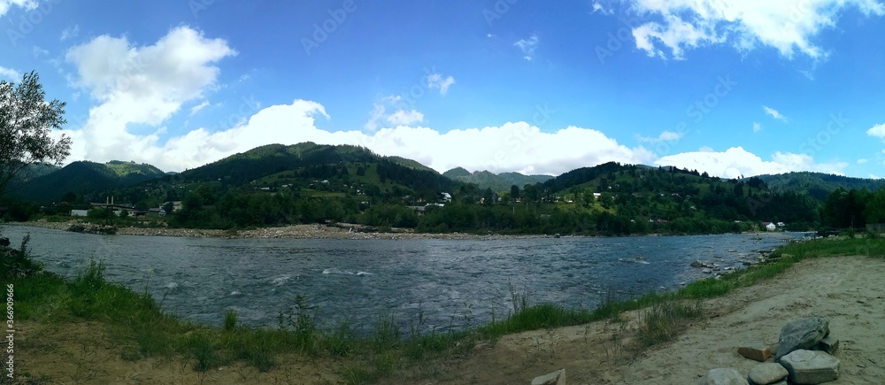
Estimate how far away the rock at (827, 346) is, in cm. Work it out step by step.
Edges: (819, 341), (838, 348)
Physical span ≈ 25.8 cm
Span in pixels = √((838 − 819)² + (348 − 341)²) = 20 px
Focal length ≈ 450 px
Depth = focal length × physical span ÷ span in pixels = 450 × 25.8 ÷ 20 = 580.5 cm
